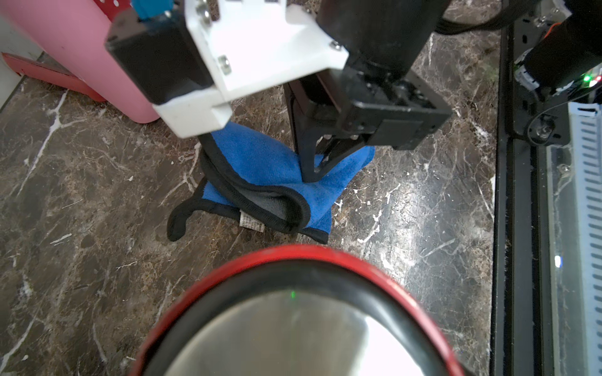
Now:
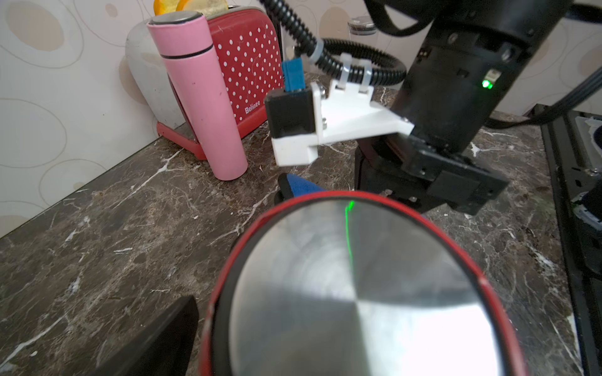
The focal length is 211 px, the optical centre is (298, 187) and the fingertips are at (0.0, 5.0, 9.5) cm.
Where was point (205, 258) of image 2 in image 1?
[162, 219]
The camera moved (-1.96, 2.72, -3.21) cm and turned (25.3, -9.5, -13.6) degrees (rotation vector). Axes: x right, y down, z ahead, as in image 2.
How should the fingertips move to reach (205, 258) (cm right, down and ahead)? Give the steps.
In image 1: (162, 219)
Lens distortion: small, but non-square pixels can throw off triangulation
Estimated depth ≈ 29.1 cm
Right of the camera ≈ -12.8 cm
Down from the camera ≈ 9.2 cm
Offset = (right, down, depth) - fingertips = (-12.8, 9.2, 29.1) - (0.0, 5.0, 9.5) = (-12.8, 4.2, 19.6) cm
Between the fingers? no
